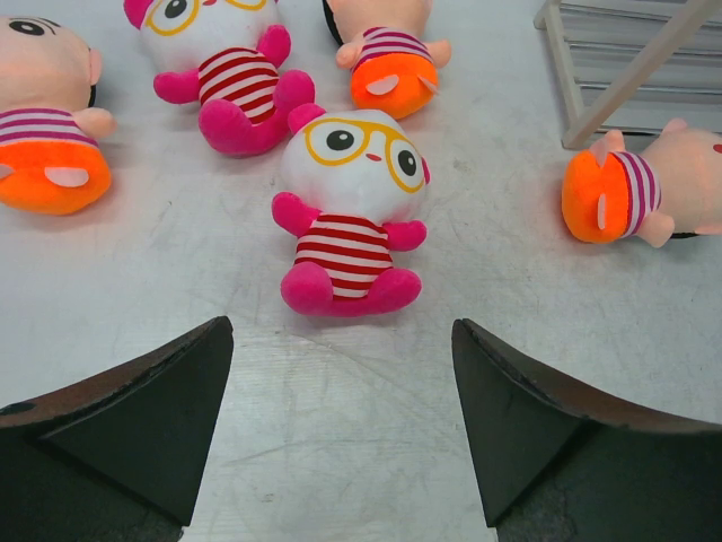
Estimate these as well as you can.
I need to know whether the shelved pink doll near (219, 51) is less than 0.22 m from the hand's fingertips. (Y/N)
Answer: N.
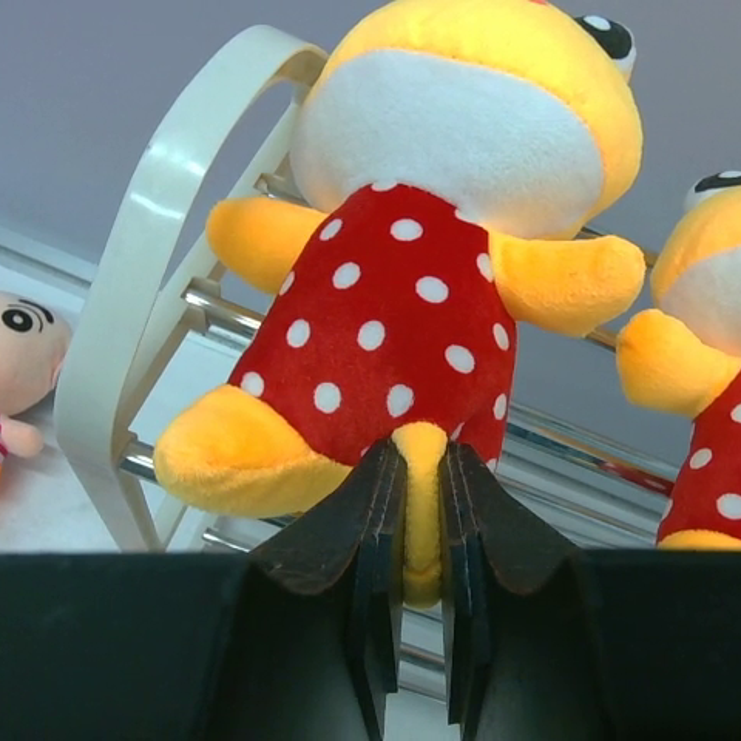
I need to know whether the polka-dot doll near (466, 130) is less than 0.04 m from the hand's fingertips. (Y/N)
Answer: N.
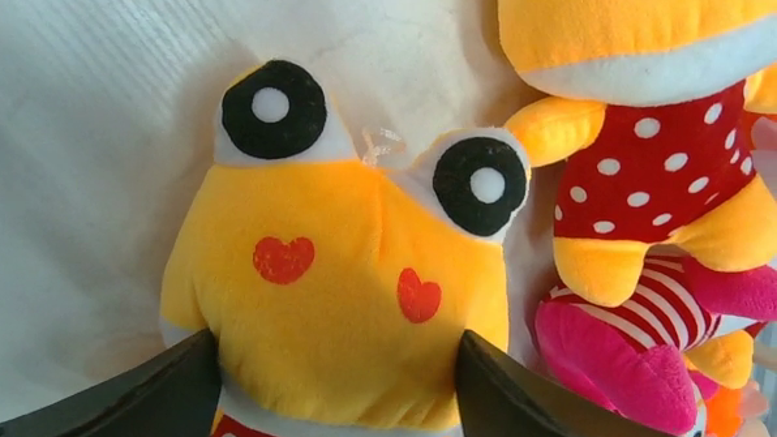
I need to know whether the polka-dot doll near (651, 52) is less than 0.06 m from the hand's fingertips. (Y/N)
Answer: N.
